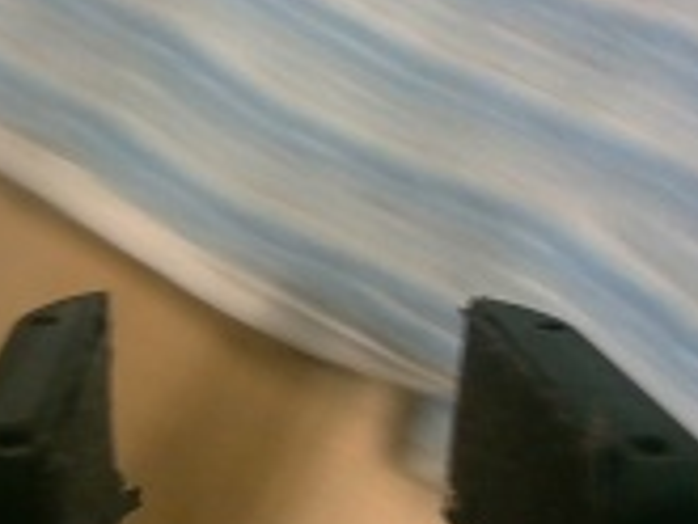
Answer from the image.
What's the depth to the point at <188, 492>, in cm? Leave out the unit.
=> 15.3
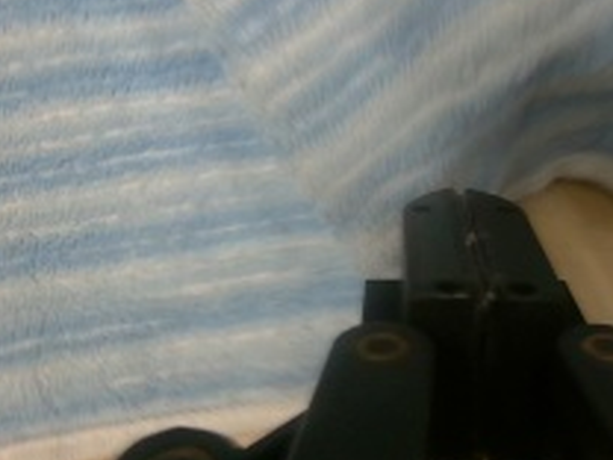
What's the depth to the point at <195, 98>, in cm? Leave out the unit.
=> 15.3
